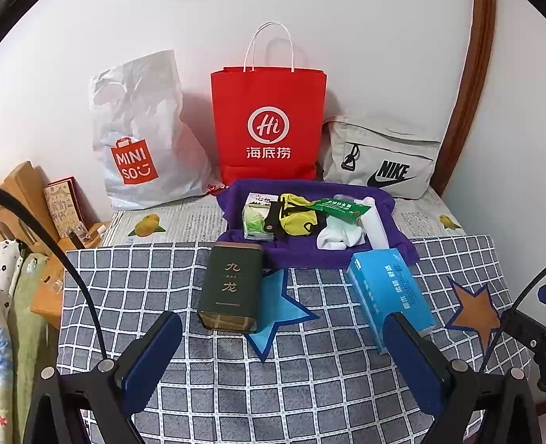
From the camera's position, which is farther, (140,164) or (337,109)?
(337,109)

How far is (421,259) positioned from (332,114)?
43.4 centimetres

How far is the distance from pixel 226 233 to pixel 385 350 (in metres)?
0.316

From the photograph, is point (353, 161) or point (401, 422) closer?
point (401, 422)

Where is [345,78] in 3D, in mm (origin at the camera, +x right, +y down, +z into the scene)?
(183, -381, 536)

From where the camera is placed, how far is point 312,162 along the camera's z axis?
53.6cm

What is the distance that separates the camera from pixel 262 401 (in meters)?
0.244

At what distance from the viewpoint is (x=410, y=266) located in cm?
41.3

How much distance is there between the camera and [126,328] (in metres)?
0.301

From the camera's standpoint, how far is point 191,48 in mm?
451

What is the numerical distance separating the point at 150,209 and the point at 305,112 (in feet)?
1.299

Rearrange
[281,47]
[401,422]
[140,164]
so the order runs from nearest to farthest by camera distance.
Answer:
[401,422], [140,164], [281,47]

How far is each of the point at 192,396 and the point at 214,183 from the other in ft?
1.493

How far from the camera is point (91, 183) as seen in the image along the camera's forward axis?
637mm

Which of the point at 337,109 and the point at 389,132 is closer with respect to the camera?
the point at 389,132

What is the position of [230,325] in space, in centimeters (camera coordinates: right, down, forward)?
(-5.9, 13.8, 30.3)

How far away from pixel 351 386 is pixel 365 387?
0.021 metres

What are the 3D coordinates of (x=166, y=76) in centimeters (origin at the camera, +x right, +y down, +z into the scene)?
(-18.9, -26.1, 34.4)

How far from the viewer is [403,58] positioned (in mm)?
485

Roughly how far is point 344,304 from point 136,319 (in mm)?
334

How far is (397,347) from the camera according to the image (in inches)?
3.37

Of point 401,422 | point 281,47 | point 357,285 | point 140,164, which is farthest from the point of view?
point 281,47

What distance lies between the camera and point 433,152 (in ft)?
1.759
